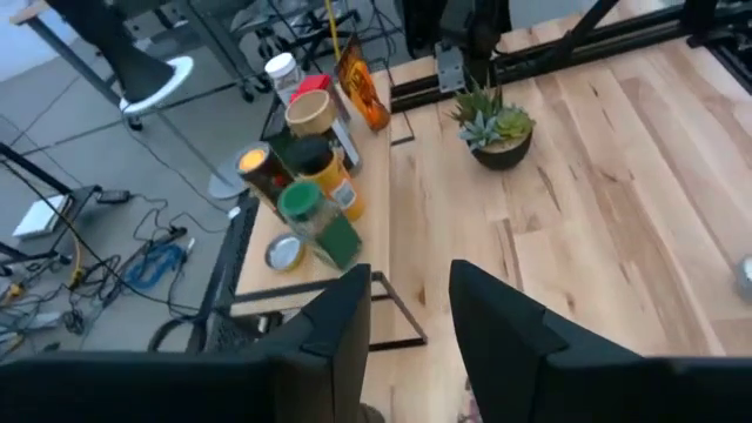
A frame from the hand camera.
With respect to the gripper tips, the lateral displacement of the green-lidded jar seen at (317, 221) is 7.0 centimeters to the left.
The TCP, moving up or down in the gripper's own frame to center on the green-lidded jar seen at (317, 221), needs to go 7.5 centimeters down.
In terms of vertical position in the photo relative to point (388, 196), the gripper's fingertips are further down.
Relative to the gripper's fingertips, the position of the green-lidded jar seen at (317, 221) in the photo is higher.
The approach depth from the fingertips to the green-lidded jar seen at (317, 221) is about 24.6 centimeters.
